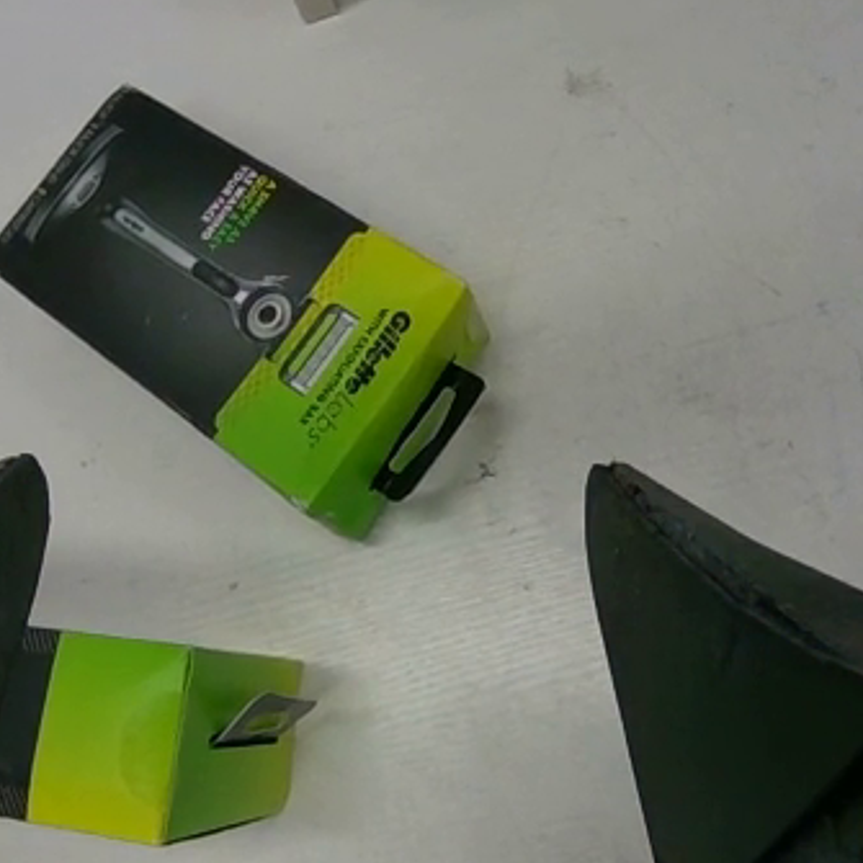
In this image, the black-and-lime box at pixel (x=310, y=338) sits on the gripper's left.
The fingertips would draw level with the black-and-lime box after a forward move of 0.15 metres.
